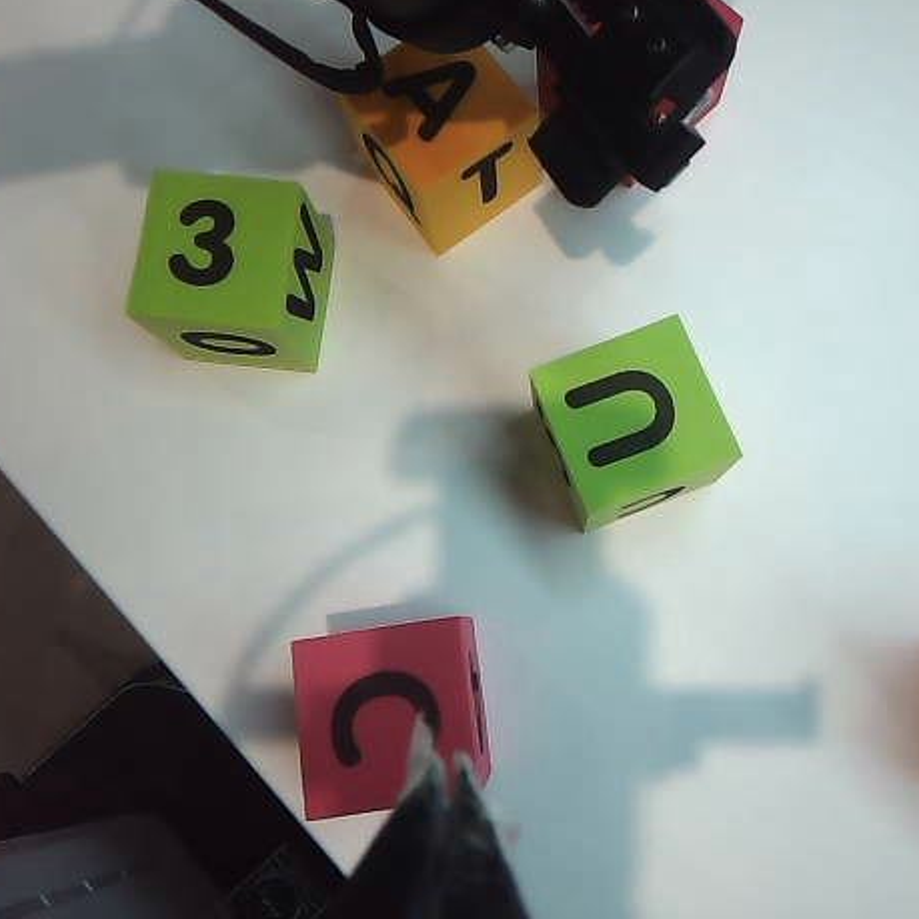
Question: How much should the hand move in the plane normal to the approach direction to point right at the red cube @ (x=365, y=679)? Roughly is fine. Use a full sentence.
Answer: The sideways and vertical offset from the gripper's axis to the red cube @ (x=365, y=679) is 4 cm left and 12 cm down.

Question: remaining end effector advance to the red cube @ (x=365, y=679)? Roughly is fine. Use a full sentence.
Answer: To be level with the red cube @ (x=365, y=679), the gripper must still advance 13 cm.

